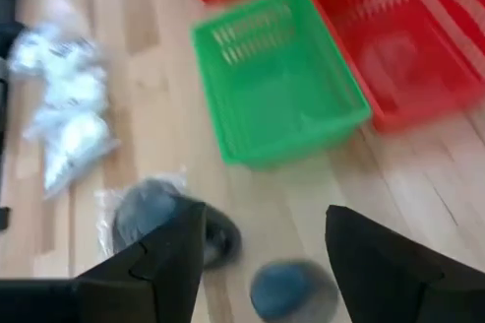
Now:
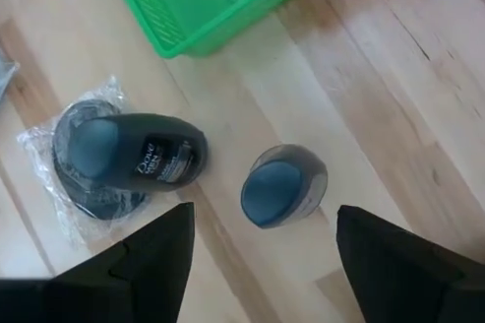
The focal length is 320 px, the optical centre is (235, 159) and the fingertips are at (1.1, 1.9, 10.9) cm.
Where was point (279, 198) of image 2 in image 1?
[282, 294]
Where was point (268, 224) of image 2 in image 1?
[268, 316]
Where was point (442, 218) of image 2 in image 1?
out of view
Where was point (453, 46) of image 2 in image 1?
[480, 217]
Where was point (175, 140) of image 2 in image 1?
[214, 227]
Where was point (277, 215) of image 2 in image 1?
[278, 309]
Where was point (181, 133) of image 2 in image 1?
[220, 223]
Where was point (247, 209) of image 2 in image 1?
[253, 296]
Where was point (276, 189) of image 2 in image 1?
[281, 285]
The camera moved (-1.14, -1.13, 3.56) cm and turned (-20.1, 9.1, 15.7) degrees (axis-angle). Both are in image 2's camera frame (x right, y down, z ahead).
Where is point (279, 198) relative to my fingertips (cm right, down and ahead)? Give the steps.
In image 1: (282, 294)
Lens distortion: small
Without the rotation = (282, 294) rotated by (20.1, -9.1, -15.7) degrees = (246, 165)
Parallax in x = 246 - 279 = -33 px
Pixels from centre = 246 - 235 = 11 px
Depth = (focal length * move right - pixels from centre * move ahead) / parallax = (320 * (-1.14) - 11 * 3.56) / (-33) = (-364.8 - 39.16) / (-33) = -403.96 / (-33) = 12.2 cm
Right of the camera = (x - centre x) * depth / focal length = (279 - 235) * 12.2 / 320 = 1.7 cm
Down from the camera = (y - centre y) * depth / focal length = (198 - 159) * 12.2 / 320 = 1.5 cm
From the fingertips = (right, down, depth) - fingertips = (1.7, 1.5, 12.2) - (1.1, 1.9, 10.9) = (0.6, -0.4, 1.3) cm
If I closed now, would that point be between the fingertips? maybe
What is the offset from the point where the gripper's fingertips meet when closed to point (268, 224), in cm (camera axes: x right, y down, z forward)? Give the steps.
In image 1: (268, 316)
Lens distortion: small
Without the rotation = (268, 316) rotated by (20.1, -9.1, -15.7) degrees = (239, 187)
Parallax in y = 187 - 224 = -37 px
Pixels from centre = 187 - 159 = 28 px
Depth = (focal length * move down - pixels from centre * move ahead) / parallax = (320 * (-1.13) - 28 * 3.56) / (-37) = (-361.6 - 99.68) / (-37) = -461.28 / (-37) = 12.5 cm
Right of the camera = (x - centre x) * depth / focal length = (268 - 235) * 12.5 / 320 = 1.3 cm
Down from the camera = (y - centre y) * depth / focal length = (224 - 159) * 12.5 / 320 = 2.5 cm
From the fingertips = (right, down, depth) - fingertips = (1.3, 2.5, 12.5) - (1.1, 1.9, 10.9) = (0.2, 0.6, 1.6) cm
If I closed now, would that point be between the fingertips? maybe
